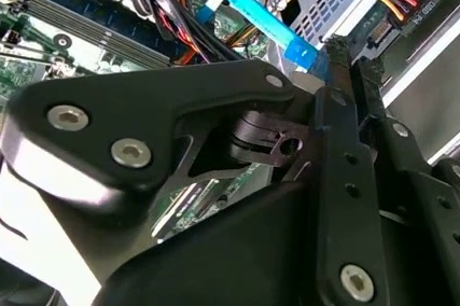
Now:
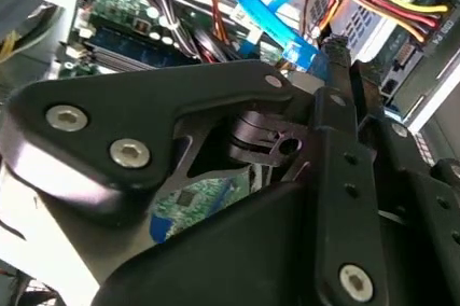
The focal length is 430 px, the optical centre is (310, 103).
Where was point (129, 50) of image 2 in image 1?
[70, 1]
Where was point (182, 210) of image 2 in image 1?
hidden
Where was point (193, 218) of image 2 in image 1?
hidden
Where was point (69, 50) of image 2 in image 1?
out of view
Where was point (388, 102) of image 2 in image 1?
hidden
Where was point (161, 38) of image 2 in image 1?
out of view
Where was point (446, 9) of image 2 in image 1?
out of view
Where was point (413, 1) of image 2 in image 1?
out of view
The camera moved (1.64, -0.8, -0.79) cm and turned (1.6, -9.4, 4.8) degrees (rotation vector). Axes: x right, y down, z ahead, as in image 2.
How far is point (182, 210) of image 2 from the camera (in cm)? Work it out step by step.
In image 1: hidden, so can't triangulate
Estimated depth ≈ 42.2 cm
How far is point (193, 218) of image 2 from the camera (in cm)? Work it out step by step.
In image 1: hidden, so can't triangulate
Estimated depth ≈ 43.0 cm
